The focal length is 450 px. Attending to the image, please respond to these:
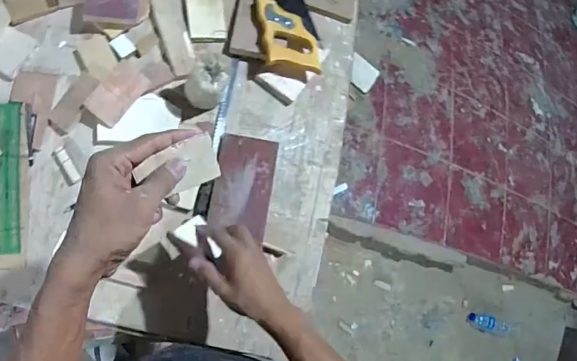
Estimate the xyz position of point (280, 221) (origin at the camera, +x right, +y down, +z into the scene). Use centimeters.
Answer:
(-1.3, 6.9, 75.5)

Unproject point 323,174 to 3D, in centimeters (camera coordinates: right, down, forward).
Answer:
(6.2, -1.1, 80.6)

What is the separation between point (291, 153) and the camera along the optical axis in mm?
797

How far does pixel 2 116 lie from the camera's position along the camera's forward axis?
640 millimetres

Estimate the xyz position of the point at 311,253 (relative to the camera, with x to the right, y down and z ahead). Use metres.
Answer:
(0.041, 0.122, 0.772)

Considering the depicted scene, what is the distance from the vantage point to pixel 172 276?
691mm

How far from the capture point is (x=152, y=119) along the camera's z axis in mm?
697

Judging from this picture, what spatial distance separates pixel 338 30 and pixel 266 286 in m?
0.559

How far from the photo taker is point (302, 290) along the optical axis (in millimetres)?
769

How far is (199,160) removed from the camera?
391mm

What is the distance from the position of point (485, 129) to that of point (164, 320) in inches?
61.21

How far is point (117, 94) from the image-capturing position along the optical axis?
66.9 cm

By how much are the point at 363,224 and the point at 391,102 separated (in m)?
0.451

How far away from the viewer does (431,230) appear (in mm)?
1599

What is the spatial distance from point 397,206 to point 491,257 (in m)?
0.519

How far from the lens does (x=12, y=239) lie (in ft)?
1.995
